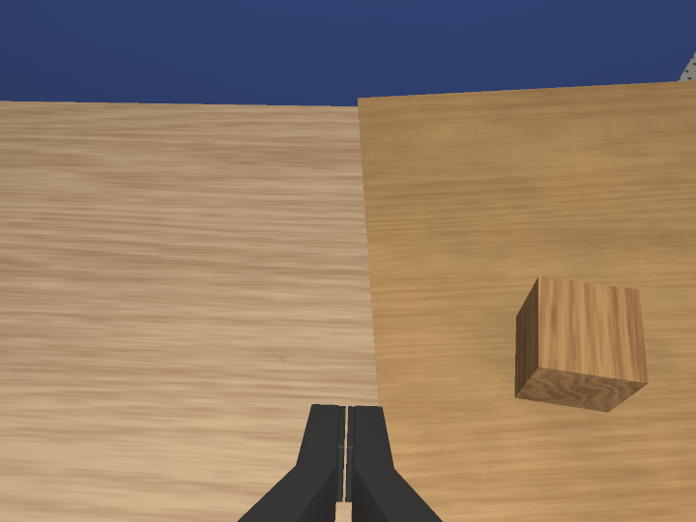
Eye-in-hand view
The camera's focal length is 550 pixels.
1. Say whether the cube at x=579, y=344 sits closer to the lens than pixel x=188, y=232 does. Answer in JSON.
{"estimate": true}
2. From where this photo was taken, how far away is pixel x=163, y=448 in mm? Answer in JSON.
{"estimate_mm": 267}
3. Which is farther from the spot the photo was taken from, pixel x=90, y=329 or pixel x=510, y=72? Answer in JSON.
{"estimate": "pixel x=510, y=72"}
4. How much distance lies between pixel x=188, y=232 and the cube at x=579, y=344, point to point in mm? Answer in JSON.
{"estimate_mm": 223}
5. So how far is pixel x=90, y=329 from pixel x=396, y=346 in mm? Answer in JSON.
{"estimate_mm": 166}
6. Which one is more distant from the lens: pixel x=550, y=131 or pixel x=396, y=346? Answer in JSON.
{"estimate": "pixel x=550, y=131"}
